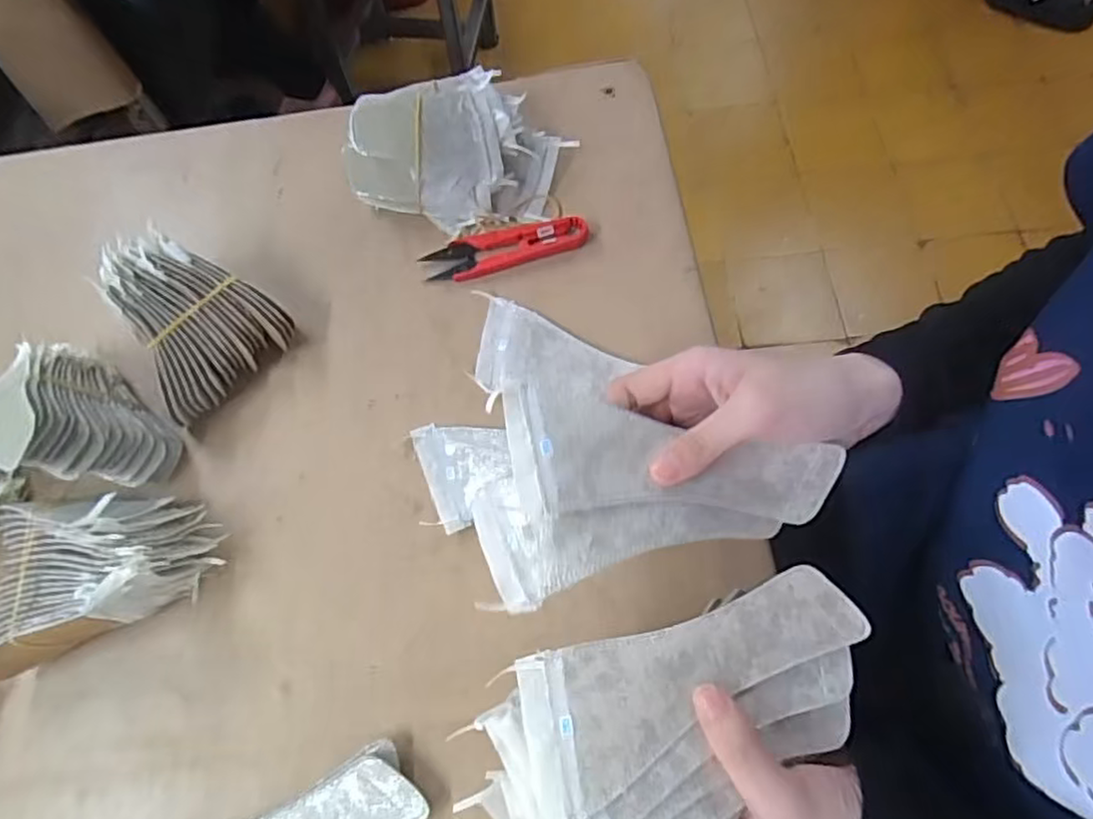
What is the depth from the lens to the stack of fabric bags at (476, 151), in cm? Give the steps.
Edges: (344, 146), (580, 145)
True size parallel to the image plane ≈ 16.4 cm
Apparent size = √((580 - 344)² + (146 - 145)²) = 236 px
Focal length ≈ 670 px
Distance = focal length × true size / apparent size = 670 × 16.4 / 236 = 46.6 cm
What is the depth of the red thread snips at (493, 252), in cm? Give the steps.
Edges: (426, 277), (590, 230)
True size parallel to the image plane ≈ 11.8 cm
Apparent size = √((590 - 426)² + (277 - 230)²) = 171 px
Distance = focal length × true size / apparent size = 670 × 11.8 / 171 = 46.2 cm
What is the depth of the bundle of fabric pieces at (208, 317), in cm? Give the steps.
Edges: (115, 241), (210, 412)
True size parallel to the image plane ≈ 12.5 cm
Apparent size = √((210 - 115)² + (412 - 241)²) = 196 px
Distance = focal length × true size / apparent size = 670 × 12.5 / 196 = 42.7 cm
